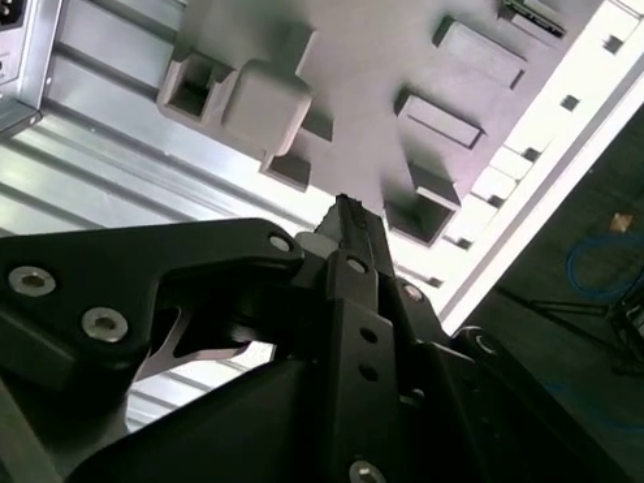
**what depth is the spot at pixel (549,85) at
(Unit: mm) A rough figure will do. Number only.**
332

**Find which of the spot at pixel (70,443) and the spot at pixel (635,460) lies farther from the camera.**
spot at pixel (635,460)

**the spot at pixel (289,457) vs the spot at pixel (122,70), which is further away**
spot at pixel (122,70)

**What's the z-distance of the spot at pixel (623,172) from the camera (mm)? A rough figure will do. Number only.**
1200

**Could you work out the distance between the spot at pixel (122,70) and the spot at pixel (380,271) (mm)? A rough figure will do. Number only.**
276

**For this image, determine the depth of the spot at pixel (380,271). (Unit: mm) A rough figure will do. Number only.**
133

